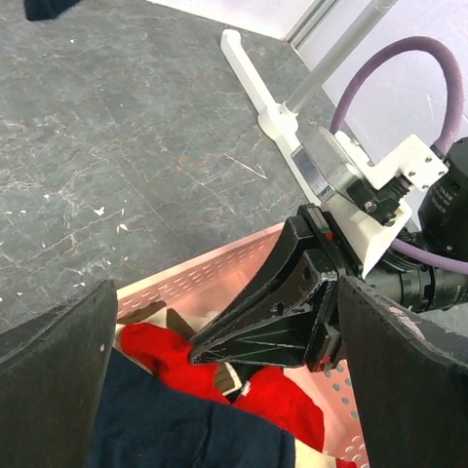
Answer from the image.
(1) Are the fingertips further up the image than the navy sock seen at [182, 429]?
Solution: yes
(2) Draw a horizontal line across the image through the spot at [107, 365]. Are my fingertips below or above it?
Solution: above
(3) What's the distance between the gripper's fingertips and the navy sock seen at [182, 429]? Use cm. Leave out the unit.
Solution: 17.9
